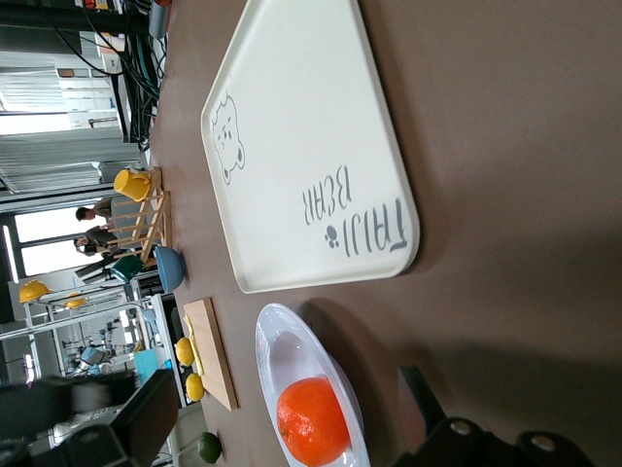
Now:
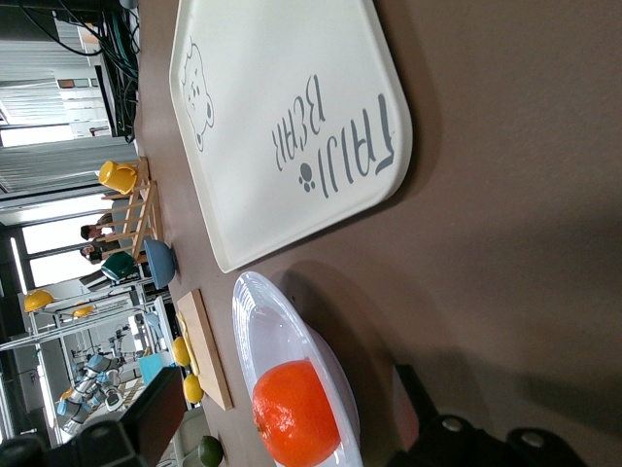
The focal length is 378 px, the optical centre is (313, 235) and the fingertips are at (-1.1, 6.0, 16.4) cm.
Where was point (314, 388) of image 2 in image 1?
[330, 401]
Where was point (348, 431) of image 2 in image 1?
[359, 437]
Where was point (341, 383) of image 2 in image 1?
[352, 398]
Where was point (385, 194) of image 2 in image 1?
[398, 271]
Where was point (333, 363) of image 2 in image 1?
[346, 382]
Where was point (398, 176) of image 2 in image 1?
[408, 262]
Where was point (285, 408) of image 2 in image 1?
[306, 417]
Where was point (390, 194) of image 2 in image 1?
[401, 272]
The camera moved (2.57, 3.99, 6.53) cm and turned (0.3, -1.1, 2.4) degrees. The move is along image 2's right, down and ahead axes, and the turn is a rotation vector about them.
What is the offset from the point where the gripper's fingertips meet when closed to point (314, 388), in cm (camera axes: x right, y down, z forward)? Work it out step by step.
Same point in image 1: (330, 401)
Lens distortion: small
With the camera's turn undone = (330, 401) rotated by (-0.3, 1.1, -2.4) degrees = (344, 403)
Parallax in x = 344 − 314 = 30 px
Pixels from centre = 344 − 313 = 31 px
Depth = (focal length × move right − pixels from centre × move ahead) / parallax = (378 × 2.57 − 31 × 6.53) / 30 = (971.46 − 202.43) / 30 = 769.03 / 30 = 25.6 cm
Right of the camera = (x − centre x) × depth / focal length = (314 − 313) × 25.6 / 378 = 0.1 cm
Down from the camera = (y − centre y) × depth / focal length = (388 − 235) × 25.6 / 378 = 10.4 cm
Offset = (right, down, depth) − fingertips = (0.1, 10.4, 25.6) − (-1.1, 6.0, 16.4) = (1.2, 4.4, 9.2) cm
If I closed now, would that point be between the fingertips? no
